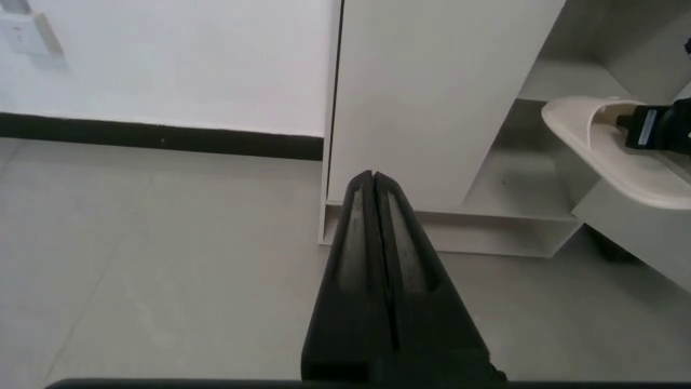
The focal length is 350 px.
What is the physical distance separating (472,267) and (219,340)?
1.734 feet

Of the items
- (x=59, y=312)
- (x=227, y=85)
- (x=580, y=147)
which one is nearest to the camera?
(x=580, y=147)

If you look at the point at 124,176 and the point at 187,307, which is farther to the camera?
the point at 124,176

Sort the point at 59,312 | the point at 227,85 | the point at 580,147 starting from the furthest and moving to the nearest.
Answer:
1. the point at 227,85
2. the point at 59,312
3. the point at 580,147

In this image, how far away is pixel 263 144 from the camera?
2.824ft

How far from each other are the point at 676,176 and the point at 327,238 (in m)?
0.547

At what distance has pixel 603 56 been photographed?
62.3cm

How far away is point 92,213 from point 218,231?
271 mm

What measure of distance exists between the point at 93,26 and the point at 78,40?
0.051 meters

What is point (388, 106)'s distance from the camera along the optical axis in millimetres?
499

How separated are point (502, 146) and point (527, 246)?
239 millimetres

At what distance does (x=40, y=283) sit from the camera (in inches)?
25.11

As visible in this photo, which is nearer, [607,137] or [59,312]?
[607,137]

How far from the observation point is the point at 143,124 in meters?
0.820

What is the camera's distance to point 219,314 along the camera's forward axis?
0.633m

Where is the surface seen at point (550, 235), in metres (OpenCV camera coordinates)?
(0.460, 0.082, 0.778)

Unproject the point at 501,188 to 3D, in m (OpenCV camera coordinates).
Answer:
(0.318, -0.019, 0.708)

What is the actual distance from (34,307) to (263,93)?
0.585m

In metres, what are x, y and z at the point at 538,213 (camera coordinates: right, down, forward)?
(0.377, 0.030, 0.677)

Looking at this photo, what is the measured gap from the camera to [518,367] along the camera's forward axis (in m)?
0.629

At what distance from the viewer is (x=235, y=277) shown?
2.242ft

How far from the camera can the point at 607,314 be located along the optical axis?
2.371 ft

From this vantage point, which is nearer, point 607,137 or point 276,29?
point 607,137
